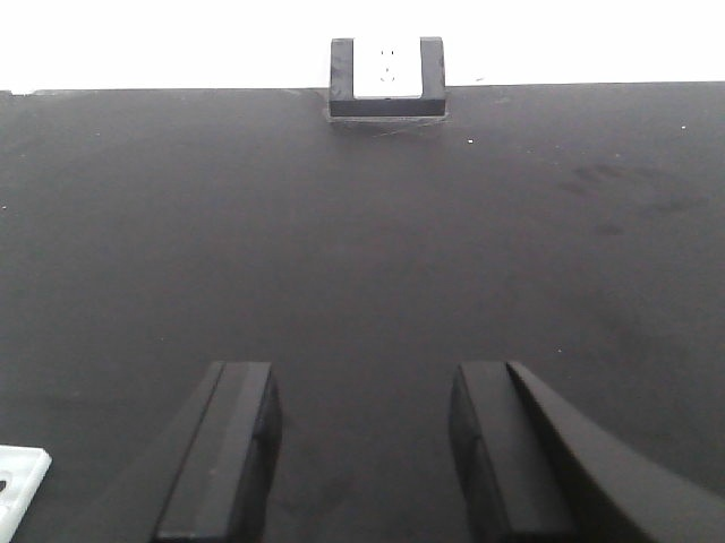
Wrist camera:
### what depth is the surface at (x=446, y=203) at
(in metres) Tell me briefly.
Looking through the camera, the surface at (x=446, y=203) is about 0.575 m away.

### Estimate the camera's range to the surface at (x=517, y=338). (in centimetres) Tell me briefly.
The camera is separated from the surface at (x=517, y=338) by 43.5 cm.

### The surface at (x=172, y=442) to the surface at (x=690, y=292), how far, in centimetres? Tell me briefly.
Taking depth into account, the surface at (x=172, y=442) and the surface at (x=690, y=292) are 48.5 cm apart.

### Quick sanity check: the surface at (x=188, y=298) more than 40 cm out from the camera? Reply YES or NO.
YES

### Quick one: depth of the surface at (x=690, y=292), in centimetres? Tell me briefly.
The camera sees the surface at (x=690, y=292) at a depth of 46.9 cm.

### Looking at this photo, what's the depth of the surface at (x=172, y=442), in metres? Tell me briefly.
Relative to the camera, the surface at (x=172, y=442) sits at a depth of 0.090 m.

